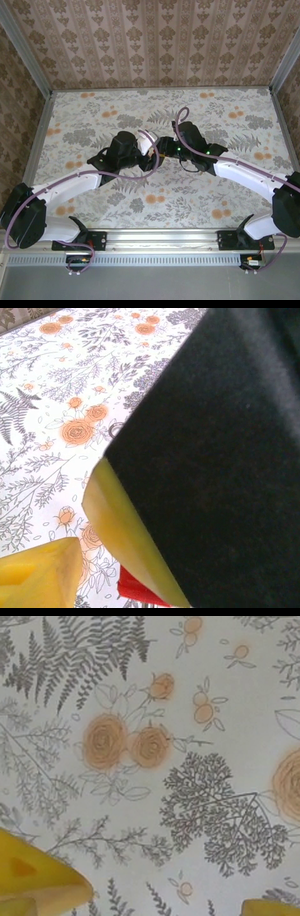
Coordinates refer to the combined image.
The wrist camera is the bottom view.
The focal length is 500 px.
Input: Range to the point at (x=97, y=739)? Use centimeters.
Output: About 35.0 cm.
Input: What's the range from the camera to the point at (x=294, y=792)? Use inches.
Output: About 10.2 in.
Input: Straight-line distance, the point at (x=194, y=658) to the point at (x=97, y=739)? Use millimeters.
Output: About 90 mm.
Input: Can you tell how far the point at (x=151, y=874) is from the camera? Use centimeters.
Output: About 30.4 cm.
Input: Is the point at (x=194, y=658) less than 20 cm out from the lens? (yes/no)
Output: No.
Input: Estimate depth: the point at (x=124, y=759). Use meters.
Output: About 0.332 m.
